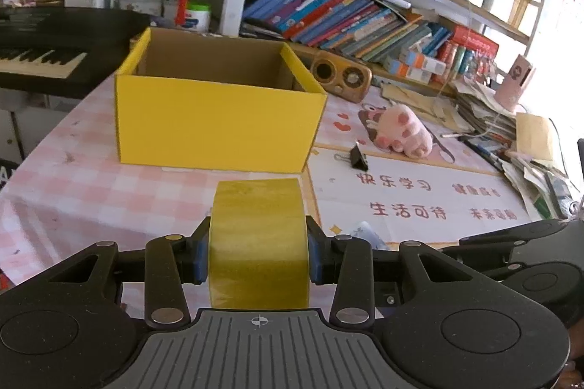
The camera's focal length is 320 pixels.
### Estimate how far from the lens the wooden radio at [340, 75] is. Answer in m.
0.656 meters.

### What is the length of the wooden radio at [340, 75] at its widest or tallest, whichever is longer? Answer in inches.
5.4 inches.

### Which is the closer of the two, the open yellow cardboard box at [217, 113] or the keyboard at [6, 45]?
The open yellow cardboard box.

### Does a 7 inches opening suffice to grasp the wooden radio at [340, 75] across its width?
Yes.

